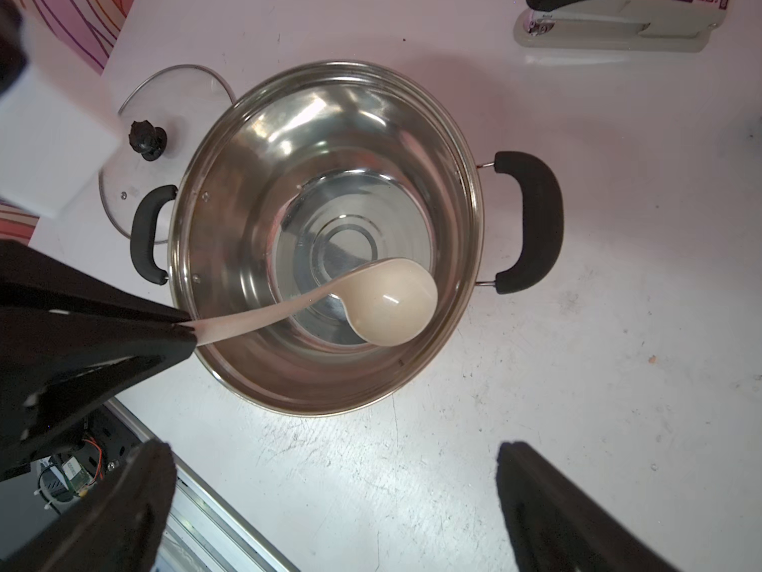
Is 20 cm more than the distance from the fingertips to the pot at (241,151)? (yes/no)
no
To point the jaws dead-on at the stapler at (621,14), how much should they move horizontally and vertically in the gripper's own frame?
23.7 cm to the right, then 14.0 cm up
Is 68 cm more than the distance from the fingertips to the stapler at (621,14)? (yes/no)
yes
